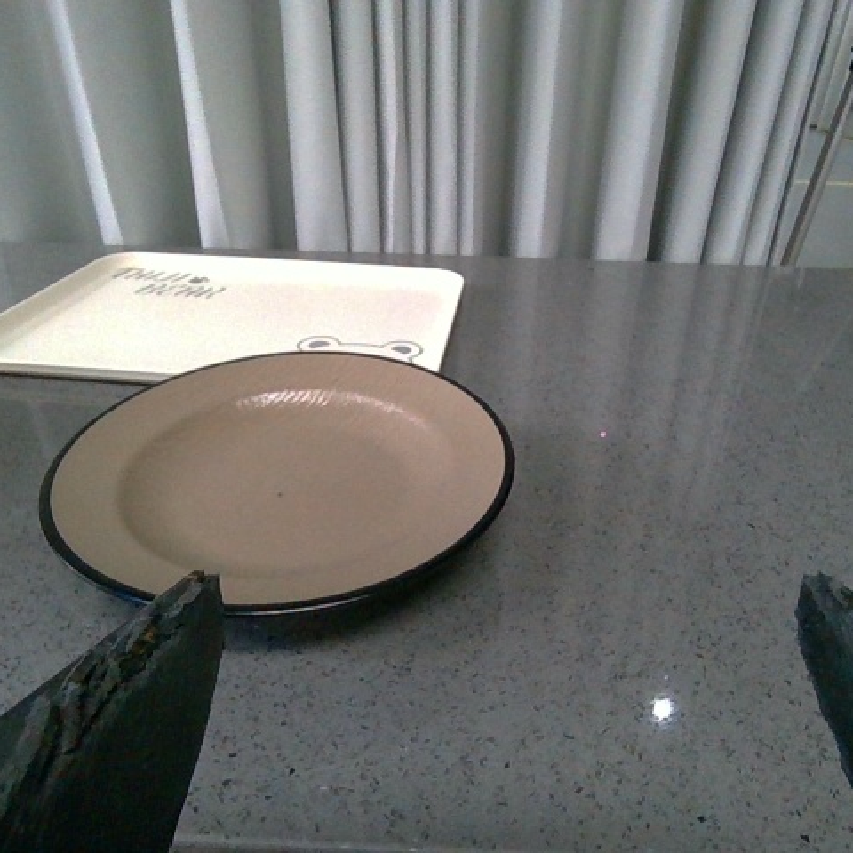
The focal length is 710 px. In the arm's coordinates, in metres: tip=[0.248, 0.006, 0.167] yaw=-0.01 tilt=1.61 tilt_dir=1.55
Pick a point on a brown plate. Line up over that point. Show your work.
Brown plate: at (276, 473)
Going straight down, the gripper lands: below the image
Error right in the image: about -0.098 m
Error up in the image: about 0.255 m
Image right, in the arm's axes = (cos(yaw), sin(yaw)) = (cos(-0.01), sin(-0.01)) = (1.000, -0.010)
Image up, in the arm's axes = (-sin(yaw), cos(yaw)) = (0.010, 1.000)
Move = error right * image right + error up * image up = -0.098 * (1.000, -0.010) + 0.255 * (0.010, 1.000) = (-0.095, 0.256) m
Goal = tip + move = (0.248, 0.006) + (-0.095, 0.256) = (0.153, 0.262) m
Distance to move = sqrt((-0.095)^2 + 0.256^2) = 0.273 m
Lined up before the move (within 0.02 m)? 0.273 >= 0.02, so no
